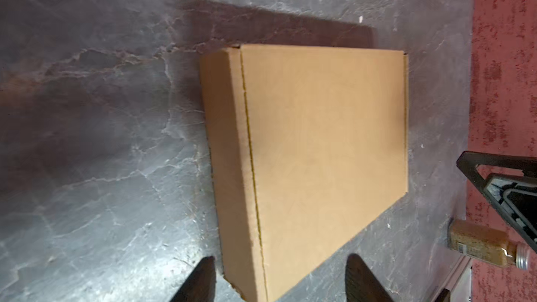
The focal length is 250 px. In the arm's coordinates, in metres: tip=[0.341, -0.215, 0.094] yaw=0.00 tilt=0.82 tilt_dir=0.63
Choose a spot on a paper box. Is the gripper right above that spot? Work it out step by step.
Paper box: pixel (312, 155)
Going straight down, the gripper lands at: (189, 211)
Gap right in the image ≈ 0.066 m
Gap up in the image ≈ 0.031 m
Image right, in the arm's axes = (cos(yaw), sin(yaw)) = (cos(0.00), sin(0.00)) = (1.000, 0.000)
Image up, in the arm's axes = (-sin(yaw), cos(yaw)) = (0.000, 1.000)
Move = gap right × image right + gap up × image up = 0.066 × (1.000, 0.000) + 0.031 × (0.000, 1.000) = (0.066, 0.031) m
New position = tip + move = (0.341, -0.215) + (0.066, 0.031) = (0.407, -0.184) m
Distance to move = √(0.066² + 0.031²) = 0.073 m
Lined up (within 0.02 m)? 0.073 ≥ 0.02, so no
